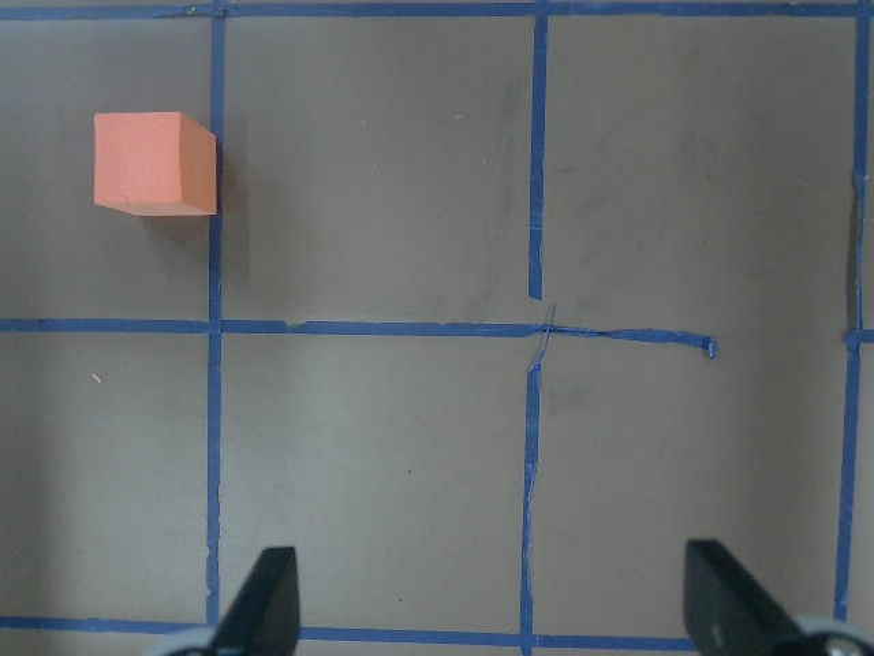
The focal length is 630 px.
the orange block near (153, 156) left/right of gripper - left
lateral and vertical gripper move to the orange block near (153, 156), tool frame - 202 millimeters to the left; 145 millimeters up
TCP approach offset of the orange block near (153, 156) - 270 millimeters
